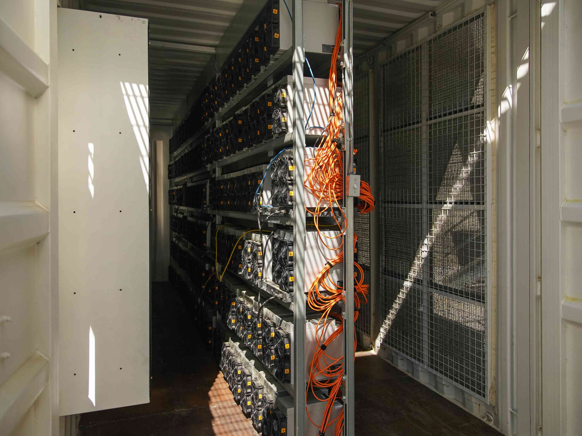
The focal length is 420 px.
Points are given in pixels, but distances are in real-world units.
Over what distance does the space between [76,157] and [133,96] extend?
520mm

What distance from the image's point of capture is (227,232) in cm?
477

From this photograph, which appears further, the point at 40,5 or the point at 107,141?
the point at 107,141

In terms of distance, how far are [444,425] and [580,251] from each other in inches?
96.5

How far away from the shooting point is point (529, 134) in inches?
125

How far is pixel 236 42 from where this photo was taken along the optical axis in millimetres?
4392

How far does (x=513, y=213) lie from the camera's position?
11.1 ft

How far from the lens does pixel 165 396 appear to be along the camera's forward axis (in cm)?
426

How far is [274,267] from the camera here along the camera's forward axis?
3.33 m

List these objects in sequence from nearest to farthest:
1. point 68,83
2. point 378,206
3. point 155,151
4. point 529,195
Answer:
point 68,83
point 529,195
point 378,206
point 155,151

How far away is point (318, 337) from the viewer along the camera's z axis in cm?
308

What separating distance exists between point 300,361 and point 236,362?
141 cm

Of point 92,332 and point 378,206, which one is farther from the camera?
point 378,206

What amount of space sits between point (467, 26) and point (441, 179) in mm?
1357

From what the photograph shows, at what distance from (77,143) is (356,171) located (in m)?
3.71

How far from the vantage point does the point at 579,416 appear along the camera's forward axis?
1.74m

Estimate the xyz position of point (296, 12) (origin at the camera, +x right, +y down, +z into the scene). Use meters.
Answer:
(0.04, -1.43, 2.92)

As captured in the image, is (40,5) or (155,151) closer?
(40,5)

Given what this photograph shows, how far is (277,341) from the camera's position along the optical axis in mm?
3208

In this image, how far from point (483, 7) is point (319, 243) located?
2.46 meters

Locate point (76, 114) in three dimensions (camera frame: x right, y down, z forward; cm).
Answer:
(-130, -63, 255)

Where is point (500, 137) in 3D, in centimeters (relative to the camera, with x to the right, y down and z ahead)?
(170, -66, 345)

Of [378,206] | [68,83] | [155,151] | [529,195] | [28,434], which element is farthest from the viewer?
[155,151]
